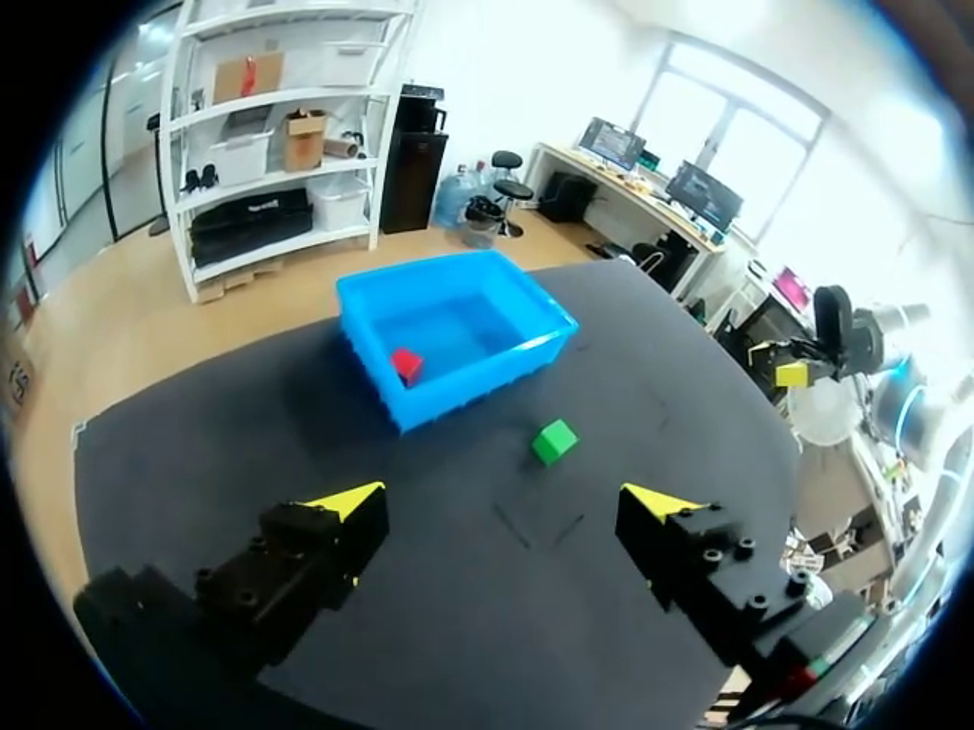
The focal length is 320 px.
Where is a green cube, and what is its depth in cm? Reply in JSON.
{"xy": [556, 441], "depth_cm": 30.3}
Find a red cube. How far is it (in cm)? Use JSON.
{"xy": [407, 367], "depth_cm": 30.0}
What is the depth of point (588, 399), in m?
0.394
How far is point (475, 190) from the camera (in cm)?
196.2
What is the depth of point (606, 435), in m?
0.363
